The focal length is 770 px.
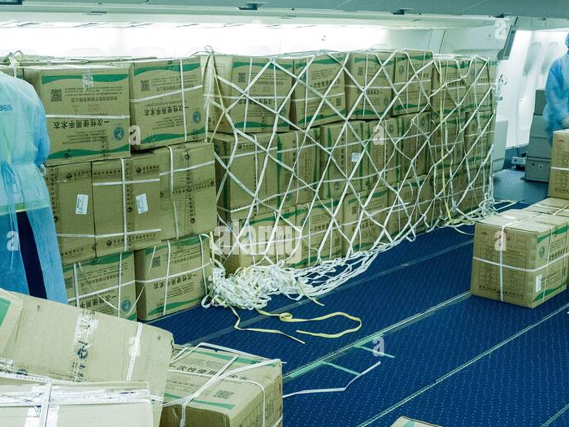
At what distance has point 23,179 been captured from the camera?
4.01 m

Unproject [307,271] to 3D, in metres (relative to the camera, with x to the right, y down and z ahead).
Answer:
(0.20, 0.51, 6.77)

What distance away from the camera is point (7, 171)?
12.9ft

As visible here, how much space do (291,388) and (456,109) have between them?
4.81 m

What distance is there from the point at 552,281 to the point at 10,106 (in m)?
4.41

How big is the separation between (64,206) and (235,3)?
1.85m

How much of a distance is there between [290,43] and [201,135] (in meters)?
3.07

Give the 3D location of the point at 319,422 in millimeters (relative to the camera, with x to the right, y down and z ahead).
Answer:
(196, 1154, 4195)

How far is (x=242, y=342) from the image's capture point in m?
5.29

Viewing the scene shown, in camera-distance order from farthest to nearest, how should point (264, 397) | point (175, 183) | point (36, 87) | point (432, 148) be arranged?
1. point (432, 148)
2. point (175, 183)
3. point (36, 87)
4. point (264, 397)

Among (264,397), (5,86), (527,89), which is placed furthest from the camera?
(527,89)

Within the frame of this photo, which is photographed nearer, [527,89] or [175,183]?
[175,183]

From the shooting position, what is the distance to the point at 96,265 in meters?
5.26

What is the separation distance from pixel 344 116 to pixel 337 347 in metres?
2.59

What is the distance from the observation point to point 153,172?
5.46 metres

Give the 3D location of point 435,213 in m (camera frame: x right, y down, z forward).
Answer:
(1.66, 0.01, 8.61)

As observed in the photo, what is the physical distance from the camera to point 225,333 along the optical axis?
17.8 ft

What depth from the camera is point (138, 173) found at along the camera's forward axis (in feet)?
17.6

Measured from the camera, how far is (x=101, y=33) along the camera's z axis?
6910mm

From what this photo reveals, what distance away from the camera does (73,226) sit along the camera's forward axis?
5067mm

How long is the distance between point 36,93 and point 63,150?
55 centimetres

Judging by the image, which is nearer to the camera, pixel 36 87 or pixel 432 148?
pixel 36 87

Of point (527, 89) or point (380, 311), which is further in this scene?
point (527, 89)
